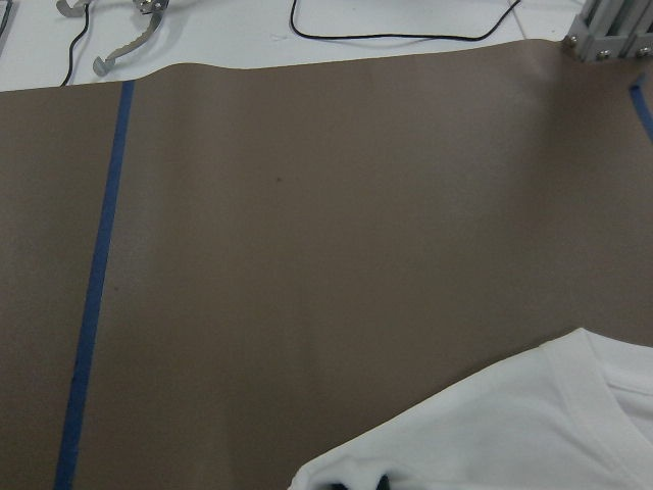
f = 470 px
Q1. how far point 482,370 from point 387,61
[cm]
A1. ~25.9 cm

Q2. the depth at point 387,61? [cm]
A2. ~39.4 cm

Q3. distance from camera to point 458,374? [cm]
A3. ~26.9 cm

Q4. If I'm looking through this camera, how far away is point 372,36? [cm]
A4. ~56.6 cm

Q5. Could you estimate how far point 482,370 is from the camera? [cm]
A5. ~26.8 cm

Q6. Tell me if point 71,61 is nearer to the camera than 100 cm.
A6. Yes

